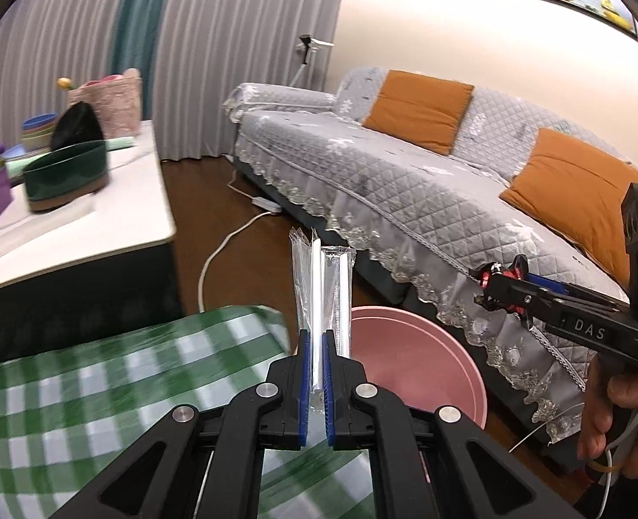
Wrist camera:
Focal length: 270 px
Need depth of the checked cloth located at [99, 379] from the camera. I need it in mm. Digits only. 167
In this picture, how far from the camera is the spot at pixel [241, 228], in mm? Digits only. 1038
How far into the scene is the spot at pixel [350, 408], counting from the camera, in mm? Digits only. 71
